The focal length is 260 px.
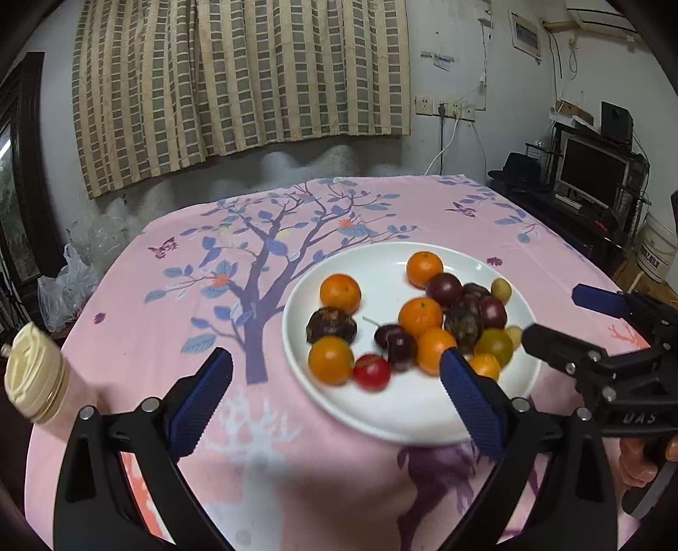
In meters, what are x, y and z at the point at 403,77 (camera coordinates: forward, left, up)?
(0.739, -0.254, 0.757)

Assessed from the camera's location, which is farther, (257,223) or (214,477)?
(257,223)

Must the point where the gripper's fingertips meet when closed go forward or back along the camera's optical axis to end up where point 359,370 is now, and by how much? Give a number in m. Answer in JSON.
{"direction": "forward", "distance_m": 0.062}

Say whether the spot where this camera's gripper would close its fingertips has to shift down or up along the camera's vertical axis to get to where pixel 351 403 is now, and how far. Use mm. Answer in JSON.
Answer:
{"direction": "down", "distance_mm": 62}

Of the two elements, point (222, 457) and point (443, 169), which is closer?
point (222, 457)

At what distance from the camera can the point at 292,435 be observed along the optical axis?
0.18m

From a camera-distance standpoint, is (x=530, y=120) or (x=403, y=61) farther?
(x=530, y=120)

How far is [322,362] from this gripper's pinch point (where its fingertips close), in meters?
0.07

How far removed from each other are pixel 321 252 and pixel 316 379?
227mm

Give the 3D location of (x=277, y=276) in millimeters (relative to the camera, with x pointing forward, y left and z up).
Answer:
(343, 77, 4)

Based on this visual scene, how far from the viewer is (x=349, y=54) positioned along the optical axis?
0.66m

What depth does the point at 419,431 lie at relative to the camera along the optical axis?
16.1cm

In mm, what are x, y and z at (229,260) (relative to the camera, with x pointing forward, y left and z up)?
(375, 162, 28)

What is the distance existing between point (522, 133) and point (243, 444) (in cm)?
167.9

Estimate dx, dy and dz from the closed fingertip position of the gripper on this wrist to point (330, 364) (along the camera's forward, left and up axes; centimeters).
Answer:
(5.8, 0.4, -2.9)

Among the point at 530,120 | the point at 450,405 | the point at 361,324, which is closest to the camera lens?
the point at 450,405

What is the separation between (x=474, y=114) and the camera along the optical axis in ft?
3.17

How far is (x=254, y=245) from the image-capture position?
0.41 meters

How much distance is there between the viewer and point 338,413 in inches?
6.20

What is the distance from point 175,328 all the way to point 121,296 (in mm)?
155

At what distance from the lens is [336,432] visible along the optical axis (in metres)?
0.18

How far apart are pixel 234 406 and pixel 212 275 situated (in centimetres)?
21.4

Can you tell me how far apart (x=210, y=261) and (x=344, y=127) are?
2.551 feet

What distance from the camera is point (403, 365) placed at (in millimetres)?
200

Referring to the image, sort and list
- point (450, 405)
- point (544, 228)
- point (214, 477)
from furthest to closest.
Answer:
point (544, 228) → point (450, 405) → point (214, 477)

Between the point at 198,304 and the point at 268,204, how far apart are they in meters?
0.31

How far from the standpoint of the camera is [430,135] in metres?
1.01
